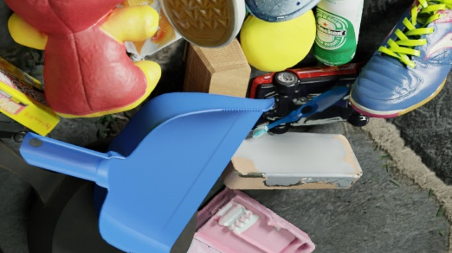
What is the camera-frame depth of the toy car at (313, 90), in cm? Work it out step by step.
Opposite edges: (253, 128), (368, 118)
Actual size across the line of sight: about 14.6 cm
Size in pixels = sqrt((368 - 253)^2 + (128 - 118)^2) = 115 px
Focal length: about 790 px
Distance from the camera = focal length * actual size / size in pixels = 790 * 14.6 / 115 = 100.3 cm
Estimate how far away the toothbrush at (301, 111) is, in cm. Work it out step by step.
Opposite edges: (251, 137), (349, 88)
Actual size across the line of sight: about 13.4 cm
Size in pixels = sqrt((349 - 251)^2 + (137 - 88)^2) = 110 px
Distance from the camera = focal length * actual size / size in pixels = 790 * 13.4 / 110 = 96.2 cm
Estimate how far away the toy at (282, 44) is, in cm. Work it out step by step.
Opposite edges: (239, 39), (315, 39)
Actual size across the line of sight: about 8.8 cm
Size in pixels = 315 - 239 = 76 px
Distance from the camera = focal length * actual size / size in pixels = 790 * 8.8 / 76 = 91.5 cm
